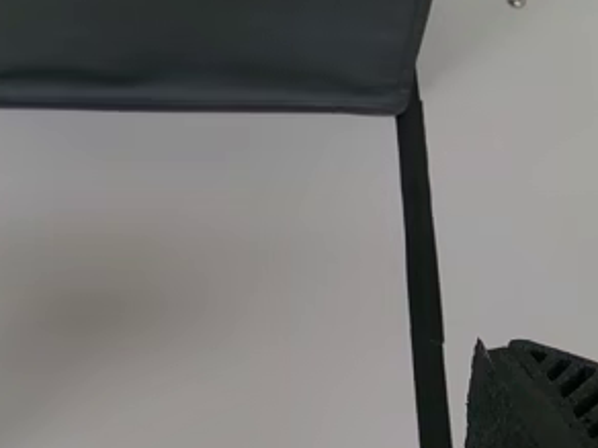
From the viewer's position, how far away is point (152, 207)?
1.638 ft

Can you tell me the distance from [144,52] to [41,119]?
0.284 feet

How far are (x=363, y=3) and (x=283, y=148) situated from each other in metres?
0.105

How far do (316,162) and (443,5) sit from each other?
0.553 ft

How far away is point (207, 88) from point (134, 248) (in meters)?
0.117

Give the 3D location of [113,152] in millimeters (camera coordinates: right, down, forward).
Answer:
(-119, -45, 519)

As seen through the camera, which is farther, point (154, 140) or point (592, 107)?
point (592, 107)

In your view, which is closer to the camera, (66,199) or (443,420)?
(443,420)

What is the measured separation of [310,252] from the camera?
49.0 cm

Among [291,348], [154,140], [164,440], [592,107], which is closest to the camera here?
[164,440]

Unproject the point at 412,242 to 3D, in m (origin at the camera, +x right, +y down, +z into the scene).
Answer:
(0.069, 0.012, 0.499)

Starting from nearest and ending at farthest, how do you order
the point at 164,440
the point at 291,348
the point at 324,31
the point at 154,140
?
the point at 164,440 → the point at 291,348 → the point at 324,31 → the point at 154,140

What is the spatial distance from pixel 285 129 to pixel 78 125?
5.31 inches

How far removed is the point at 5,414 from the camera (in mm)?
424

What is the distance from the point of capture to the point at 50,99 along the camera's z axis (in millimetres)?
526

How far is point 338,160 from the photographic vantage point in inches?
20.74

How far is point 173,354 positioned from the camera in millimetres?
450

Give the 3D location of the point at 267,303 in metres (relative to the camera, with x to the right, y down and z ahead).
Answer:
(-0.019, 0.047, 0.471)

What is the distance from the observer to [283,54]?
0.505 m

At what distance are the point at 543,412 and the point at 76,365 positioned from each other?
385 millimetres

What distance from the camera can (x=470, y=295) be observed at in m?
0.482

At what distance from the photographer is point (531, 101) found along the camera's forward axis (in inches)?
22.14

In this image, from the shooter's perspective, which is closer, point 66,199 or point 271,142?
point 66,199
